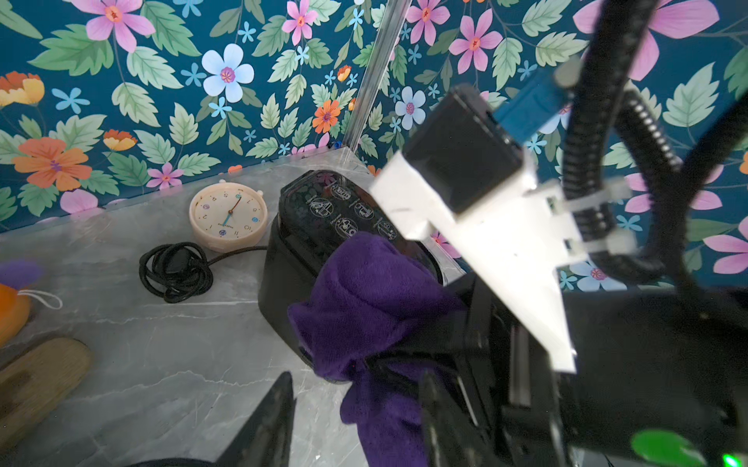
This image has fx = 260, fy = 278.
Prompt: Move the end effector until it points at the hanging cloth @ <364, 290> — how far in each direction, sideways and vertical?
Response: 1 mm to the right, 3 mm up

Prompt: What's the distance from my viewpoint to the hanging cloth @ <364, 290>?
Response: 135 mm

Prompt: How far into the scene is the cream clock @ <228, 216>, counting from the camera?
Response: 462 mm

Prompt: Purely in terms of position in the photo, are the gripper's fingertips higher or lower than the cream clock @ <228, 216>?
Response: lower

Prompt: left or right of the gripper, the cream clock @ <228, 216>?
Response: left

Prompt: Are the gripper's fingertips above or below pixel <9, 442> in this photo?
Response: above

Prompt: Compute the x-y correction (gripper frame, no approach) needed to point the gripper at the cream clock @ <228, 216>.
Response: 234 mm to the left, 93 mm down

